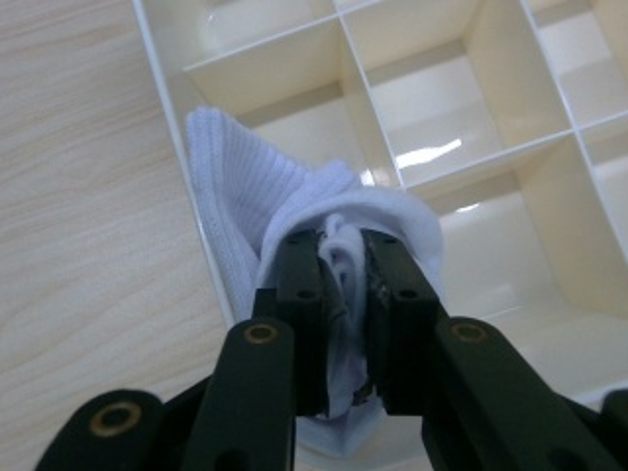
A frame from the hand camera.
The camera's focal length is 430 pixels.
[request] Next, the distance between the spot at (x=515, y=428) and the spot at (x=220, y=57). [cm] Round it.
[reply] 14 cm
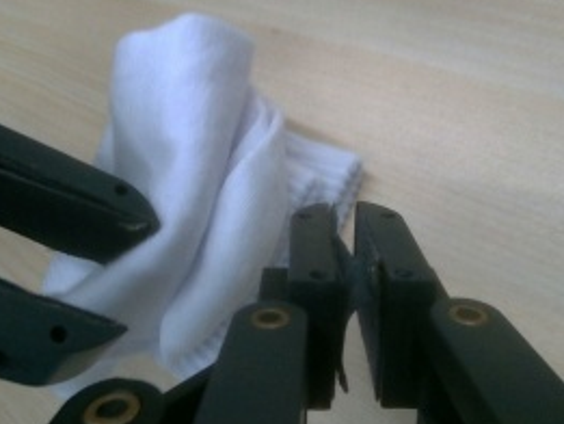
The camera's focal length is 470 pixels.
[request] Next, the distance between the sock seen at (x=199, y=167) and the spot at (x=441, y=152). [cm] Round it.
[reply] 7 cm
